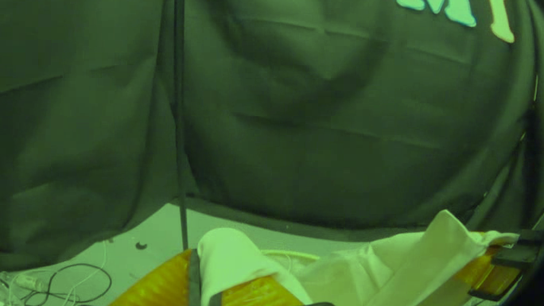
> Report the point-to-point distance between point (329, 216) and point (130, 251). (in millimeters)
~907 millimeters
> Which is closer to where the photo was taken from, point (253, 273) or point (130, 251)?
point (253, 273)
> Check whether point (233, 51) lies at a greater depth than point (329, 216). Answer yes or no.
no
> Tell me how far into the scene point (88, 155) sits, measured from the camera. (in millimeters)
~720 millimeters
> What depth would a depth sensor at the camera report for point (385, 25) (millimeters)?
~695 millimeters
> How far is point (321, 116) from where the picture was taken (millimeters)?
~865 millimeters
